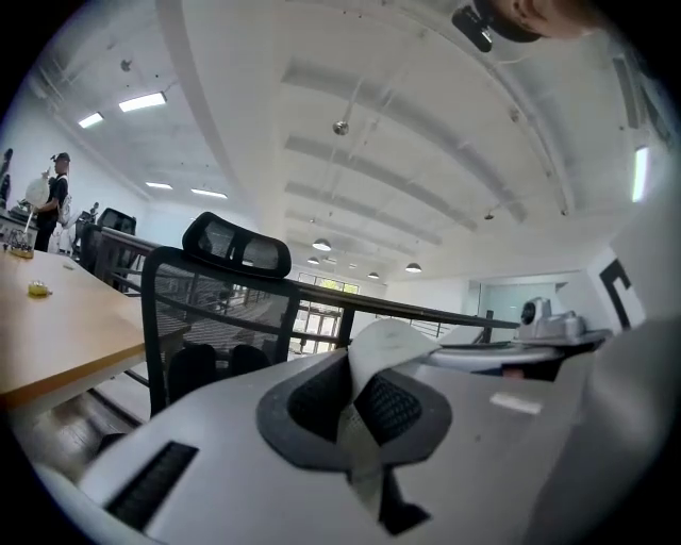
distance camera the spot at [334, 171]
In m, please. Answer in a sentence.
The spot at [334, 171] is at a depth of 3.517 m.

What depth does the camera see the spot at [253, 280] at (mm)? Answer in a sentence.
The depth of the spot at [253, 280] is 512 mm.

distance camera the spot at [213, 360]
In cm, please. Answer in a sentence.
The spot at [213, 360] lies at roughly 35.6 cm from the camera.

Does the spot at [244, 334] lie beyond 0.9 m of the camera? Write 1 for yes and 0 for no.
0

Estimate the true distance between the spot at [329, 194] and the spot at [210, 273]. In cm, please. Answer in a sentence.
A string stretched from the spot at [329, 194] to the spot at [210, 273] would measure 462.8 cm.

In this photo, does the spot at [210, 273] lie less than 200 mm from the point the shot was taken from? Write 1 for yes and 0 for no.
0

